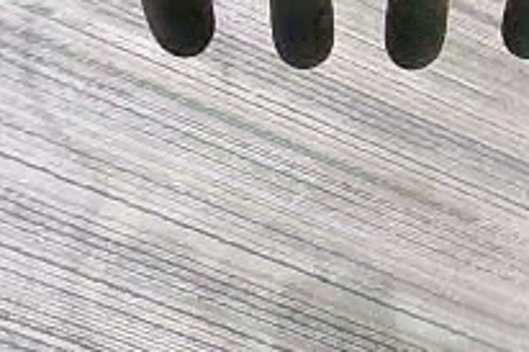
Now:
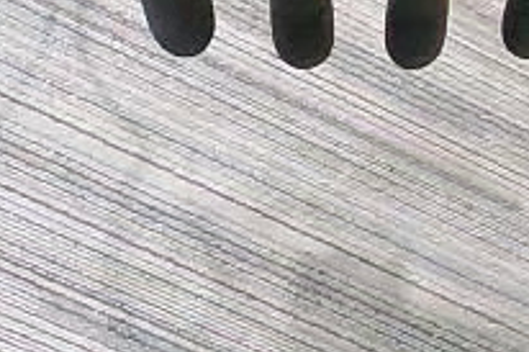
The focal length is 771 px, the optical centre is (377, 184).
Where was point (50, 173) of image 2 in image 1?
[0, 210]
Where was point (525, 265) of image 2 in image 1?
[484, 276]
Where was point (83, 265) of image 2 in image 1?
[39, 302]
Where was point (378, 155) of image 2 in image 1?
[333, 174]
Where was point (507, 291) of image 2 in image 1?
[468, 302]
